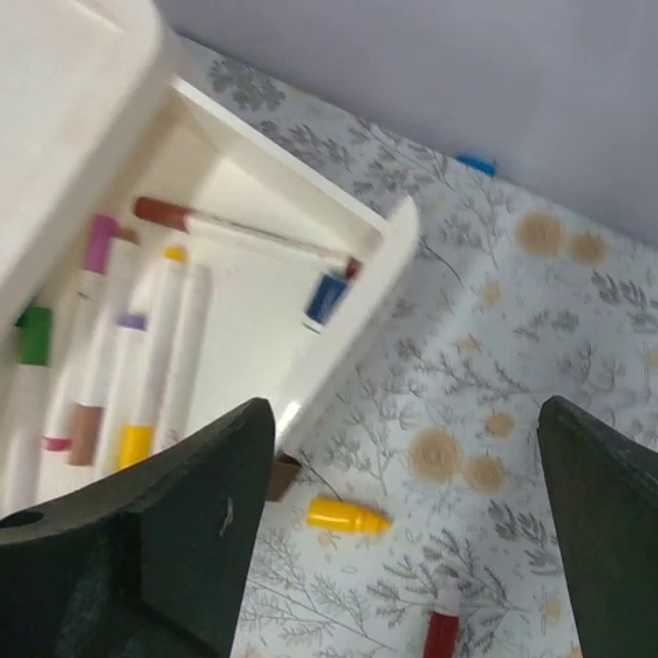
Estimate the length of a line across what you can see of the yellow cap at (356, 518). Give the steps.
Physical size ≈ 6.2 cm
Endpoints: (307, 510), (389, 525)
Apparent size = √((389 - 307)² + (525 - 510)²) = 83 px
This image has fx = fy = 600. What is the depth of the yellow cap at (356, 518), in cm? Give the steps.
Distance = focal length × physical size / apparent size = 600 × 6.2 / 83 = 44.8 cm
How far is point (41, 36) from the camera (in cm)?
27.2
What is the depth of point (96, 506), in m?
0.080
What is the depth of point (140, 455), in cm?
29.6
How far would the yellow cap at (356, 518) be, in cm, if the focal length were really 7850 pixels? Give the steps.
Distance = focal length × physical size / apparent size = 7850 × 6.2 / 83 = 586.4 cm
